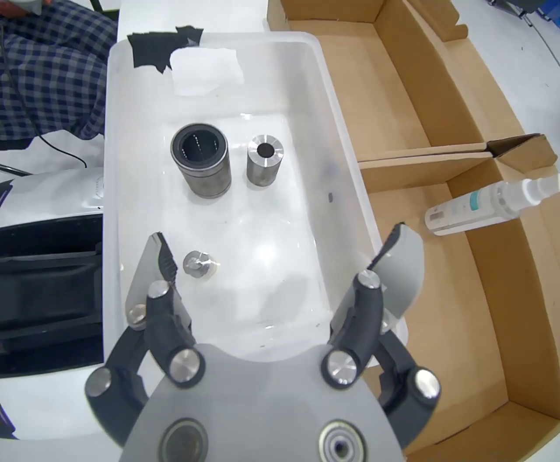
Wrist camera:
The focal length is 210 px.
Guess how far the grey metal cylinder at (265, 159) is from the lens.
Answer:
Close to 8.7 in.
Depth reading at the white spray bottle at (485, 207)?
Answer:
I'd estimate 7.6 in.
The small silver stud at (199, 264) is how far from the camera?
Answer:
Maybe 8.5 in.
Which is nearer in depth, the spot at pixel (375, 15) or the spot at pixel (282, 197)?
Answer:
The spot at pixel (282, 197) is the nearer one.
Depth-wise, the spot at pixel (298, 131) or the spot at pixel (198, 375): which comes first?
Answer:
It looks like the spot at pixel (198, 375) is nearer.
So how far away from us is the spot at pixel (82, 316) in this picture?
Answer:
18.5 in.
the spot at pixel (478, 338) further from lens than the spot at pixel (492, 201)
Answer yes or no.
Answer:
Yes
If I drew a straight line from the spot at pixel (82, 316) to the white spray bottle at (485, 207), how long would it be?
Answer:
That's roughly 29.4 in.
